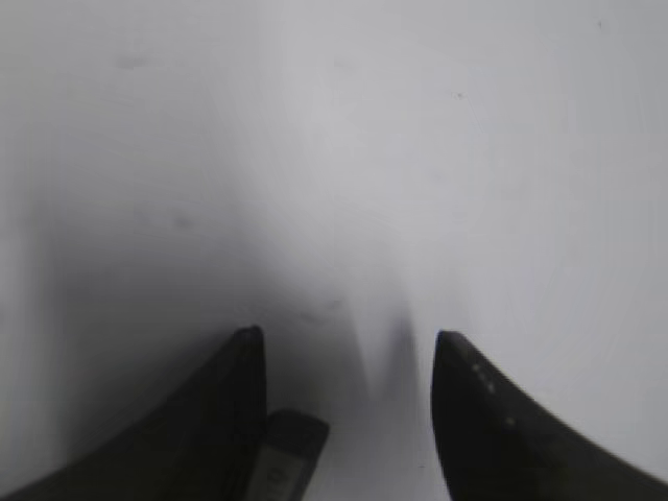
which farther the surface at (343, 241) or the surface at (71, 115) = the surface at (343, 241)
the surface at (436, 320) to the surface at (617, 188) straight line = 0.075m
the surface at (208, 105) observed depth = 0.102m
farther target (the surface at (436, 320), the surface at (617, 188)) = the surface at (617, 188)
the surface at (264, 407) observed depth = 0.115m
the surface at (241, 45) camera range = 0.104m
